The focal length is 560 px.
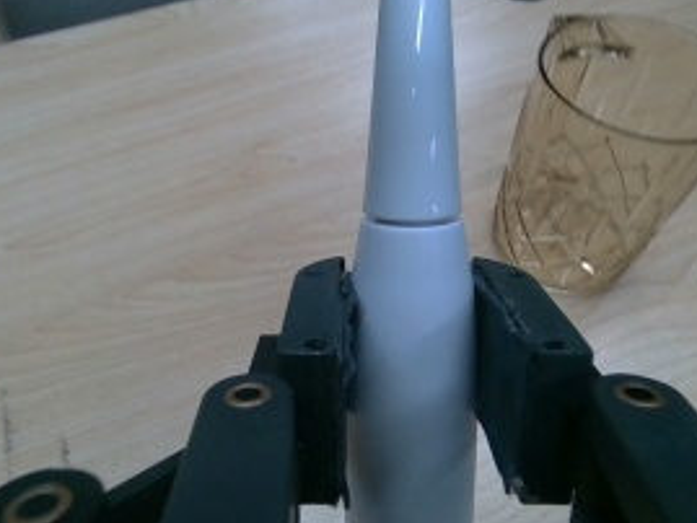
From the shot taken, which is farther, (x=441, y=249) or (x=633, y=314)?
(x=633, y=314)

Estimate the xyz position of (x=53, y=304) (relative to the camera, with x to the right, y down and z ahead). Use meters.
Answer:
(-0.139, 0.020, 0.263)

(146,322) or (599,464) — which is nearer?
(599,464)

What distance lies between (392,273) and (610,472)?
43mm

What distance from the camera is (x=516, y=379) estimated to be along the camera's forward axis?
0.078m

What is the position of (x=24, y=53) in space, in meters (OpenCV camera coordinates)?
(-0.216, -0.139, 0.376)

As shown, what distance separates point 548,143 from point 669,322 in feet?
0.373

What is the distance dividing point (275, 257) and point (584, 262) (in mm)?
144

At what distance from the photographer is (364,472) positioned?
98mm

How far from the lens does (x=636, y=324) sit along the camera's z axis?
0.259 m

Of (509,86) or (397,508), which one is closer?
(397,508)

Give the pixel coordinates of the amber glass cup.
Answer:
(612, 146)

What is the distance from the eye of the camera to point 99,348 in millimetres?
250

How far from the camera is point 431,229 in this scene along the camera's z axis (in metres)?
0.092

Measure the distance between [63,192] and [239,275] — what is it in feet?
0.375

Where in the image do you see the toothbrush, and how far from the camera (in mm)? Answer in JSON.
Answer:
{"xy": [413, 236], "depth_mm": 92}

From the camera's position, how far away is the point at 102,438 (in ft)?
0.741

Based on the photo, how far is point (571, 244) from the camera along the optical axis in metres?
0.245

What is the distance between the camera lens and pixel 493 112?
346 millimetres
